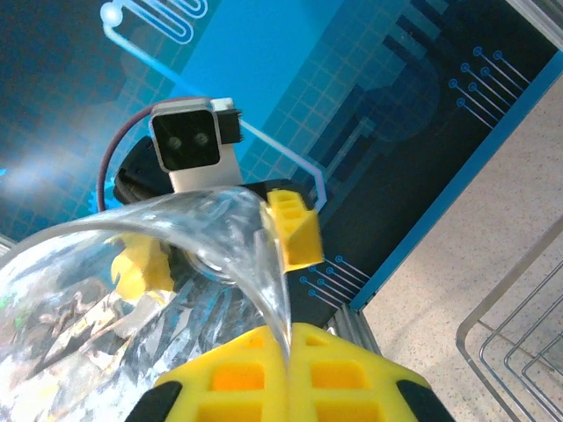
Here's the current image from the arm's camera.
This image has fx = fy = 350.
Prompt: For this photo, is the surface at (x=34, y=300) or the surface at (x=132, y=79) closer to the camera?
Response: The surface at (x=34, y=300).

Prompt: Which one is more distant from the lens: the surface at (x=524, y=361) or the surface at (x=383, y=25)?
Response: The surface at (x=383, y=25).

Prompt: How much distance lies between the surface at (x=132, y=79) and the surface at (x=229, y=371), point to point in meters?
Response: 0.733 metres.

Prompt: I want to know how far the surface at (x=205, y=141) is from the camera. Answer in meters.
Response: 0.236 metres.

Prompt: Estimate depth: the surface at (x=502, y=98). Answer in meters.
Response: 0.718 metres.

Prompt: So how far is the surface at (x=524, y=361) from the surface at (x=383, y=25) in meters?
Response: 0.610 metres.

